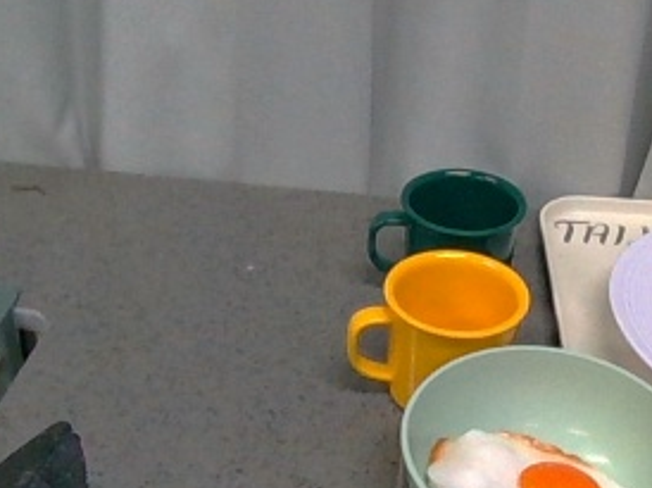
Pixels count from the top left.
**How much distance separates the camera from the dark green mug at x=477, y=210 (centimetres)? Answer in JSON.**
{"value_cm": 60.5}

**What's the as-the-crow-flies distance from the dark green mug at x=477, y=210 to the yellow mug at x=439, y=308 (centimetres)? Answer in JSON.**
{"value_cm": 10.2}

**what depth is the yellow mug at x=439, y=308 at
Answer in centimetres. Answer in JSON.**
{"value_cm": 52.7}

